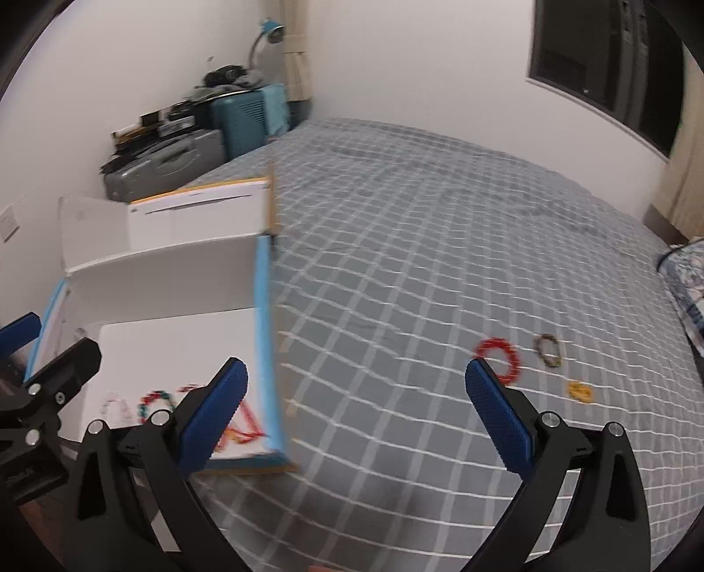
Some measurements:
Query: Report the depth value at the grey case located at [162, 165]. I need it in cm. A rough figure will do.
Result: 63 cm
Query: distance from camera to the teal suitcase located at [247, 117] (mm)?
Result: 861 mm
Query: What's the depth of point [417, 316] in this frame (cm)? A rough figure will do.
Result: 38 cm
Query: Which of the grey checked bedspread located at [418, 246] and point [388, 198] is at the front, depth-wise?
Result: the grey checked bedspread located at [418, 246]
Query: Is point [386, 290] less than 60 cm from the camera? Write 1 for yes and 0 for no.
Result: 1
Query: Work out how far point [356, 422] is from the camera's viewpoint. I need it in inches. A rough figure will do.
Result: 11 in
